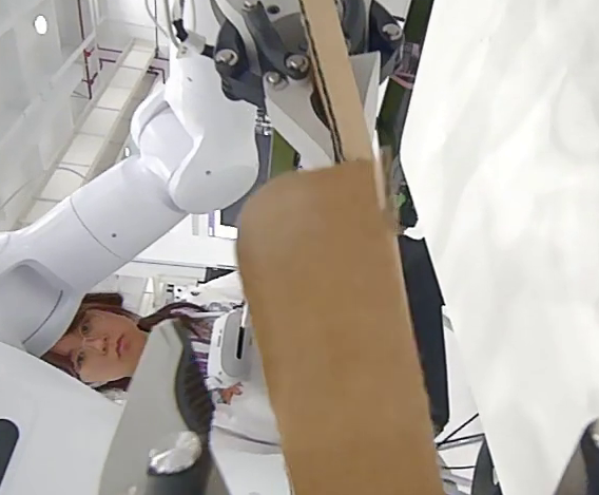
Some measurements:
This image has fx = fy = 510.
### From the camera's point of view, how much farther is point (31, 36) than point (335, 433)? In mm, please.
6145

### From the camera's point of view, how much farther is point (93, 245) than point (371, 325)? In mm, please.
511

### From the camera's point of view, how much farther is point (463, 103) than point (577, 12)? In mm, please.
211

### Estimate depth: point (38, 435). In mm, please.
437

